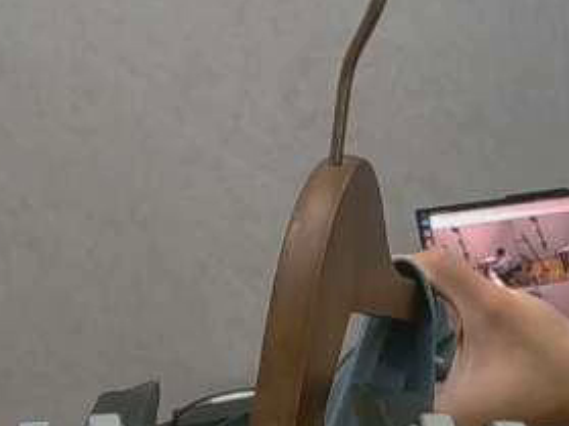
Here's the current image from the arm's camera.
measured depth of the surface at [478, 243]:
98 centimetres
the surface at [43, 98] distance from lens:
109 centimetres
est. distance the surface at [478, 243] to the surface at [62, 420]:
70 centimetres
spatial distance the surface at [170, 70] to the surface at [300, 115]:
22 centimetres
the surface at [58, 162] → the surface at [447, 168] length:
62 centimetres
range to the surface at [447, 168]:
115 centimetres
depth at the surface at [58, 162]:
110 centimetres
